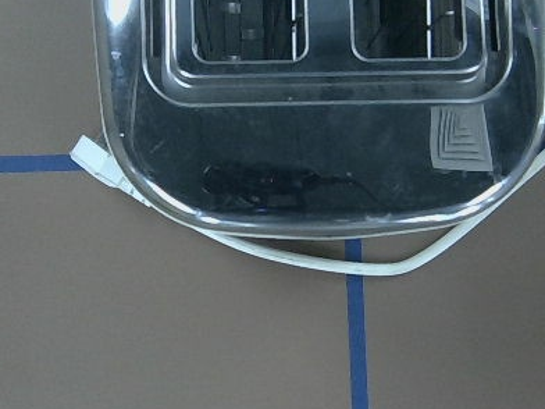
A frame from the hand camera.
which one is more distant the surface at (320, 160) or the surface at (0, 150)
the surface at (0, 150)
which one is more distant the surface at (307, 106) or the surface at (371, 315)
the surface at (371, 315)
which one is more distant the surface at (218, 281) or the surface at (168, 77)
the surface at (218, 281)
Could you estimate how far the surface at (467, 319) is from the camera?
15.9 in
